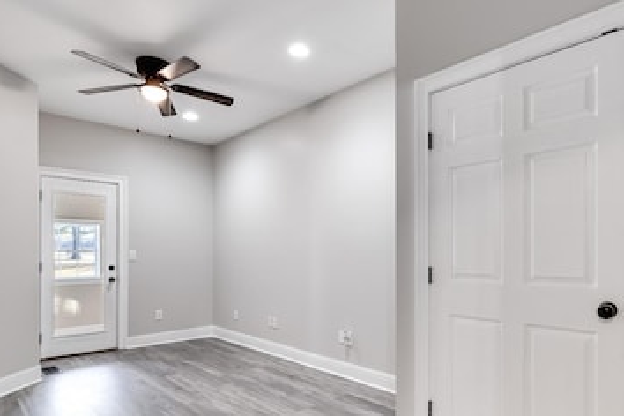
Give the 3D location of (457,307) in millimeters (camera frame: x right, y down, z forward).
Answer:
(772, 531, 2108)

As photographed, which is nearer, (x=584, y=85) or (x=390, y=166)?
(x=584, y=85)

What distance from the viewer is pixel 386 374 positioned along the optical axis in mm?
3463

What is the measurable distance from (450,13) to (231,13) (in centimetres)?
141

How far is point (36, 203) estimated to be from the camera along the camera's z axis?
3950 mm

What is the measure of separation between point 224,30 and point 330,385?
116 inches

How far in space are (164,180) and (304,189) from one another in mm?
2117

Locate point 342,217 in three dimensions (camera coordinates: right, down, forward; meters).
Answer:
(0.32, 0.12, 4.05)

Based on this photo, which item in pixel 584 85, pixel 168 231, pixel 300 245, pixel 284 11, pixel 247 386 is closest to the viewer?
pixel 584 85

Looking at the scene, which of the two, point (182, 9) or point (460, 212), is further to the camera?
point (182, 9)

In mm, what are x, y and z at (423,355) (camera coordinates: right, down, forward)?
(634, 830, 2234)

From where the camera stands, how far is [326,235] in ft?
13.8

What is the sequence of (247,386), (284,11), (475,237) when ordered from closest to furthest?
(475,237) → (284,11) → (247,386)

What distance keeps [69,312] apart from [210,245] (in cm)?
181

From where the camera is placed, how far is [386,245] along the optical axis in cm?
360

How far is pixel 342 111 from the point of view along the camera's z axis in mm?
4143

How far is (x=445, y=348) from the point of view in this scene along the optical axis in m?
2.14

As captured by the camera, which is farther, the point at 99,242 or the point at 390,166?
the point at 99,242

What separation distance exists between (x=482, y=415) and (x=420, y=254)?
877 millimetres

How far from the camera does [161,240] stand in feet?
18.2

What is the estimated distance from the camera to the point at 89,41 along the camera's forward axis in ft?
10.9

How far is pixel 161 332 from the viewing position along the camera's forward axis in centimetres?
534

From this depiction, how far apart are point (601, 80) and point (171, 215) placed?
500cm
